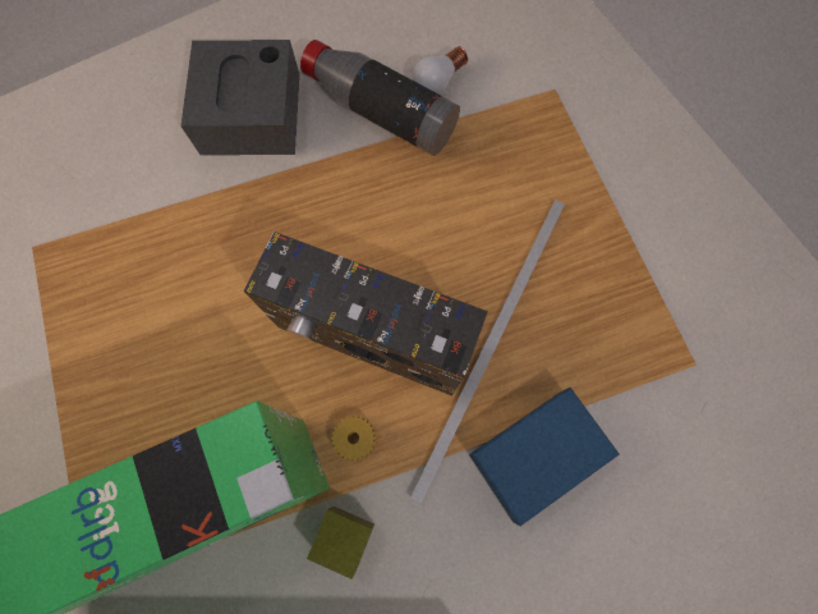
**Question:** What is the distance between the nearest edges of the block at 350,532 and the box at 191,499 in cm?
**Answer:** 1.2 centimeters

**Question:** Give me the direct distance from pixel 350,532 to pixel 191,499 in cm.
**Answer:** 12.2 centimeters

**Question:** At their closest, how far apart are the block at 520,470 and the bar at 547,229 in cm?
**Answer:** 1.5 centimeters

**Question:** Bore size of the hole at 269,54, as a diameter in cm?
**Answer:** 1.7 centimeters

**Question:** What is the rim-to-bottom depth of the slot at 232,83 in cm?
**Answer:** 0.4 centimeters

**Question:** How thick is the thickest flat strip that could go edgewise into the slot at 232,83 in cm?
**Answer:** 2.4 centimeters

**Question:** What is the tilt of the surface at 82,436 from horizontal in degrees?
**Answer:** 0 deg

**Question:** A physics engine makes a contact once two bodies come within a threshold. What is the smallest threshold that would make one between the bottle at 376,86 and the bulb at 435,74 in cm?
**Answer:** 0.8 centimeters

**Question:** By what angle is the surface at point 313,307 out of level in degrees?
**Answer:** 0 deg

